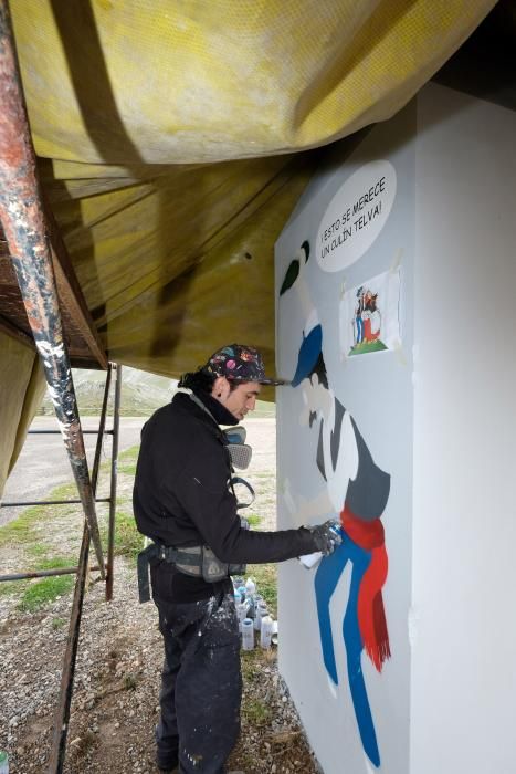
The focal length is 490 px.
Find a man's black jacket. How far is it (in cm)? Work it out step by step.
Pixel: (199, 494)
Endpoints: (148, 421), (243, 561)
Size in pixels = √((243 - 148)² + (561 - 421)²) = 169 px
Physical size ≈ 66.1 cm
Distance = focal length · physical size / size in pixels = 490 · 66.1 / 169 = 191.7 cm
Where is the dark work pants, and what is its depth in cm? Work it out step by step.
Pixel: (199, 683)
Endpoints: (197, 772), (203, 599)
Size in pixels = √((203 - 197)² + (772 - 599)²) = 173 px
Physical size ≈ 70.9 cm
Distance = focal length · physical size / size in pixels = 490 · 70.9 / 173 = 200.8 cm
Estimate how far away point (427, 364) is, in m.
1.46
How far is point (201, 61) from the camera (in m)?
0.95
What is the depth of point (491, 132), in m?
1.51
